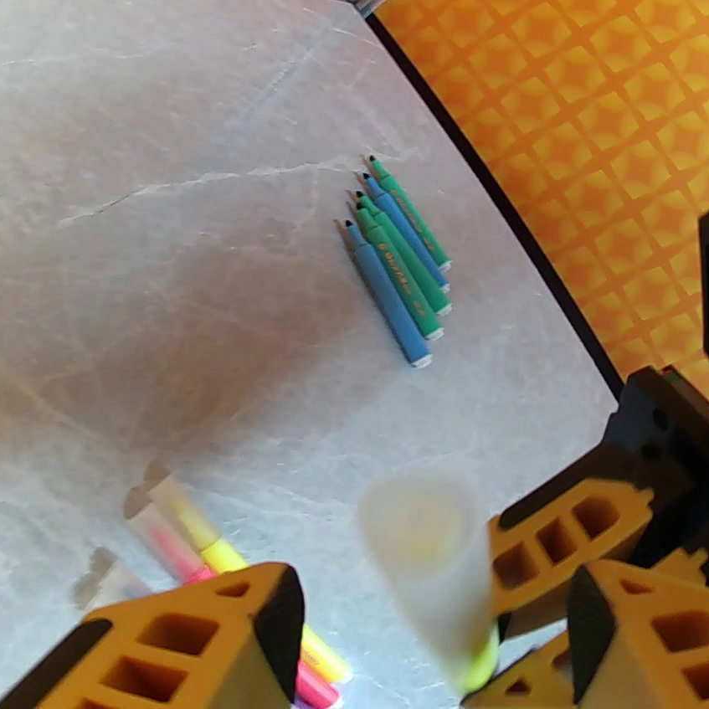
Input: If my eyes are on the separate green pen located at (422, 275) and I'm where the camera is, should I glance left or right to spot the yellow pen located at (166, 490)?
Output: left
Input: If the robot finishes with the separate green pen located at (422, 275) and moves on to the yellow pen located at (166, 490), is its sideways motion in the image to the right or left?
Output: left
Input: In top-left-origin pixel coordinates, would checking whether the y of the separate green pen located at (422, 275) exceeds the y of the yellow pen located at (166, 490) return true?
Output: no
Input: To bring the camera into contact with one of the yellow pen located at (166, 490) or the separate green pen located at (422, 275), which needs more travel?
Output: the separate green pen
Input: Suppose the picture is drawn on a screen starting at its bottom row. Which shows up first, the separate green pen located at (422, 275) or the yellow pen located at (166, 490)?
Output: the yellow pen
